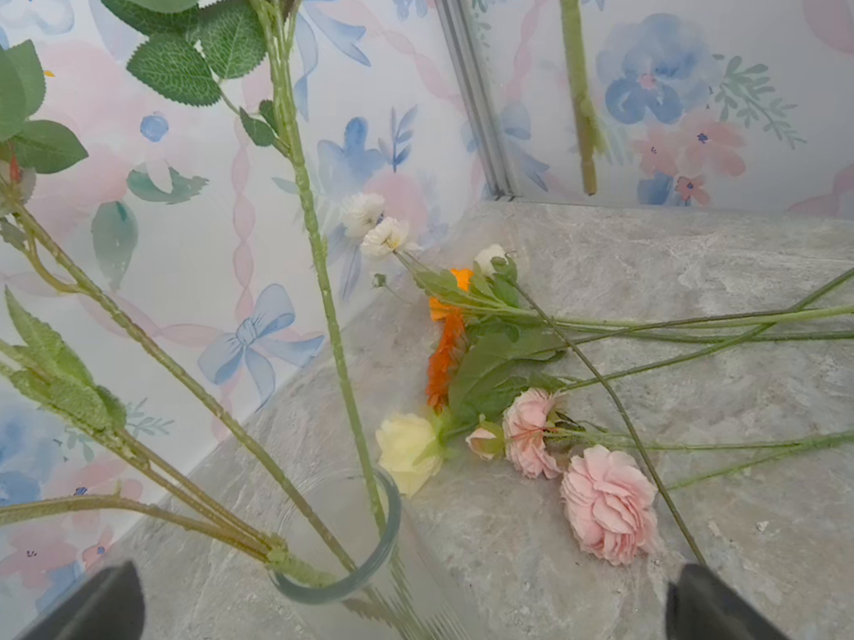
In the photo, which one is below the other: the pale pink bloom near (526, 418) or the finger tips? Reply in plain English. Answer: In the photo, the finger tips are below the pale pink bloom near (526, 418).
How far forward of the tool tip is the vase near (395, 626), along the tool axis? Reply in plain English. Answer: 10.5 centimetres in the pointing direction.
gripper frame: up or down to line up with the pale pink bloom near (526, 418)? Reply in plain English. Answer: Go down.
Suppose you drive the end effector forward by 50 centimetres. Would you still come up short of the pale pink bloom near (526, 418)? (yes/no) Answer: No
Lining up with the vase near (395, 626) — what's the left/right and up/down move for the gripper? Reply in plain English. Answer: Adjust 0.1 centimetres left and 17.0 centimetres down.
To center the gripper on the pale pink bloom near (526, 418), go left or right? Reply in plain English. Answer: I'd say right.
